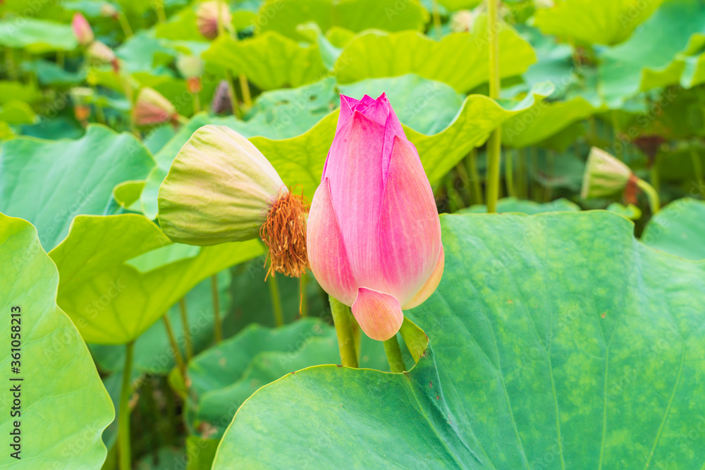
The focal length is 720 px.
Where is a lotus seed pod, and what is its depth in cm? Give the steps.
Pixel: (232, 199)
Edge pixels: (174, 160), (305, 247)
Apparent span = √((305 - 174)² + (247 - 160)²) = 157 px
Physical span ≈ 7.7 cm
Depth = focal length · physical span / apparent span = 720 · 7.7 / 157 = 35.3 cm
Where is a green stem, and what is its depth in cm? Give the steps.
Pixel: (344, 332)
Edge pixels: (331, 296), (352, 366)
Apparent span = √((352 - 331)² + (366 - 296)²) = 73 px
Physical span ≈ 3.8 cm
Depth = focal length · physical span / apparent span = 720 · 3.8 / 73 = 37.5 cm
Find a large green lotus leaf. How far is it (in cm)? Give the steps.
Pixel: (130, 273)
Edge pixels: (60, 288), (261, 250)
Apparent span = √((261 - 60)² + (288 - 250)²) = 205 px
Physical span ≈ 16.2 cm
Depth = focal length · physical span / apparent span = 720 · 16.2 / 205 = 56.9 cm
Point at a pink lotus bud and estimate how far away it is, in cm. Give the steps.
Pixel: (374, 220)
Edge pixels: (366, 96), (385, 339)
Apparent span = √((385 - 366)² + (339 - 96)²) = 244 px
Physical span ≈ 10.8 cm
Depth = focal length · physical span / apparent span = 720 · 10.8 / 244 = 31.9 cm
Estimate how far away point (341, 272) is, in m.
0.320
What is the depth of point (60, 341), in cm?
37.1
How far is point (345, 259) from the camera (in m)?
0.318
